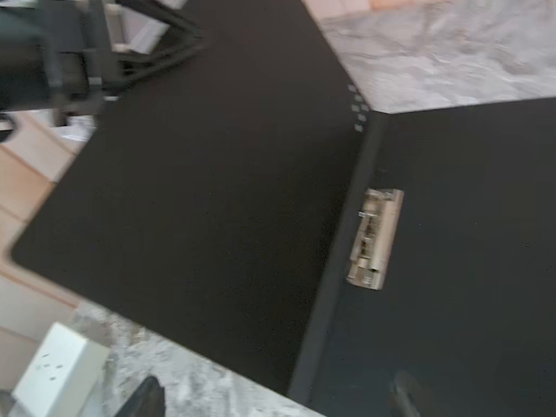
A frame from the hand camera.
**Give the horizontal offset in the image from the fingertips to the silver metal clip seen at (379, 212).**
11.1 cm right

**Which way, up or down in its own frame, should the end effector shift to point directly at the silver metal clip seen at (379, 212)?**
down

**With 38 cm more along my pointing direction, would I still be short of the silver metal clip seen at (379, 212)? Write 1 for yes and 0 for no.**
0

